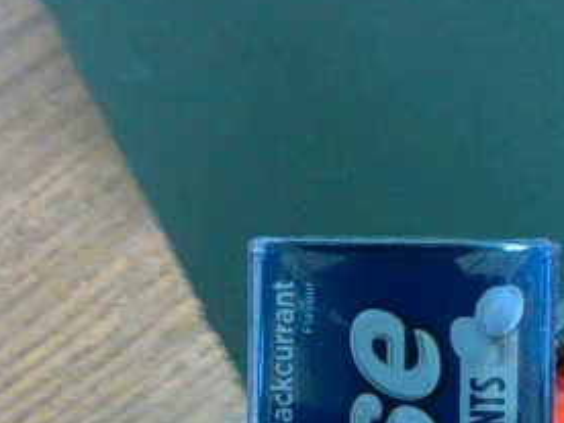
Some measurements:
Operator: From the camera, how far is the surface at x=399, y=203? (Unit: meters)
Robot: Somewhere near 0.147 m.
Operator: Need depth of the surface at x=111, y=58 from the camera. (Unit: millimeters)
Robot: I'd estimate 202 mm.
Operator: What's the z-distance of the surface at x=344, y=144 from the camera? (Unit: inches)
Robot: Somewhere near 6.3 in.
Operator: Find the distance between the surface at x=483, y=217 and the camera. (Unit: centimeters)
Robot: The surface at x=483, y=217 sits about 13.8 cm away.
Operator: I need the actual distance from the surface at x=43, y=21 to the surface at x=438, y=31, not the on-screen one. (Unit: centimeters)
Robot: My estimate is 13.2 cm.
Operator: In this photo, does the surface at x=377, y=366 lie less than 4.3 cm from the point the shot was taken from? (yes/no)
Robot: No
